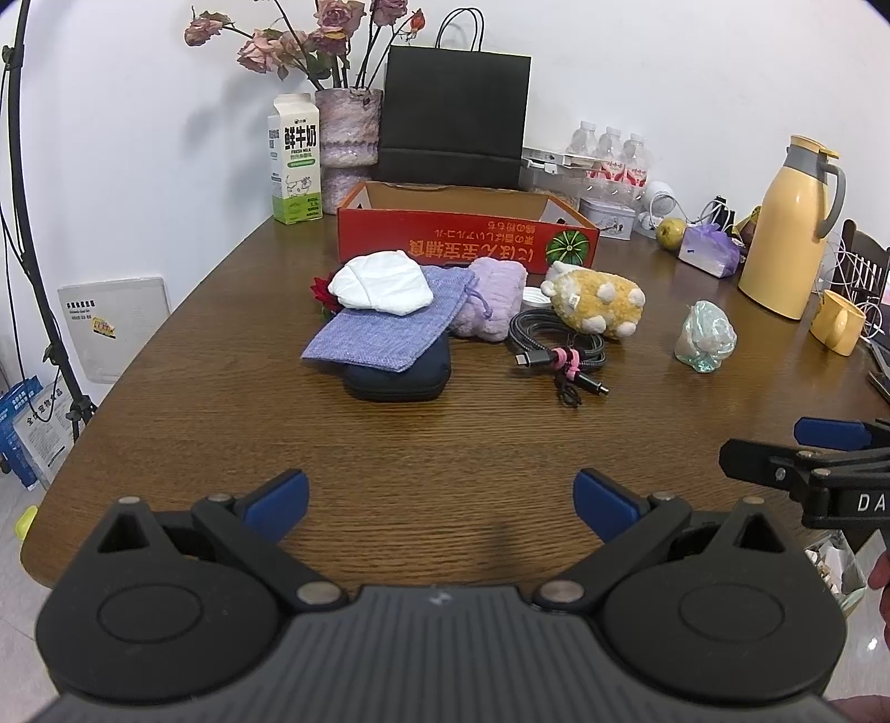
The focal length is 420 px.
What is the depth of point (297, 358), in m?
0.322
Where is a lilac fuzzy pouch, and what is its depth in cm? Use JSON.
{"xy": [493, 303], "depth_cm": 34.5}
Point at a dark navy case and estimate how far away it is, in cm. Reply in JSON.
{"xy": [398, 379], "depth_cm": 27.4}
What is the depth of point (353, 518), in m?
0.206
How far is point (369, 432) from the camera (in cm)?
26.0
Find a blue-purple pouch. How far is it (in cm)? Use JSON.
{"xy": [378, 328], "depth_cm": 30.6}
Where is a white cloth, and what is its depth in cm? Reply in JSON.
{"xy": [381, 281], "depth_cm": 33.9}
